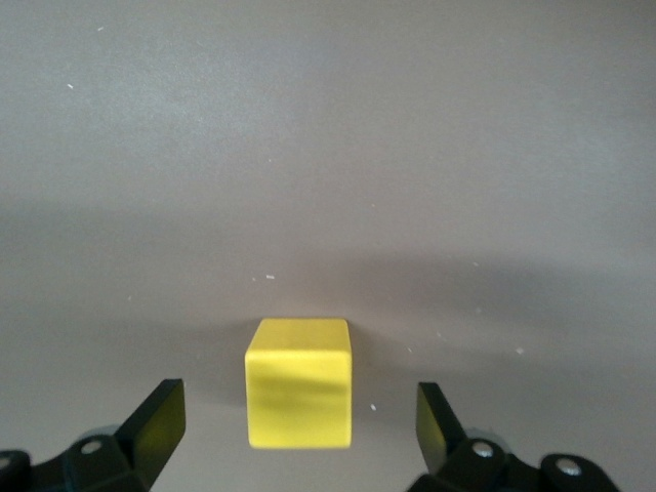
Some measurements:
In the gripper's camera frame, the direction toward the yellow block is down.
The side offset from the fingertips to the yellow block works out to 0.4 cm left.
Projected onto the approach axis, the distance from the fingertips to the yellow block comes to 2.2 cm.
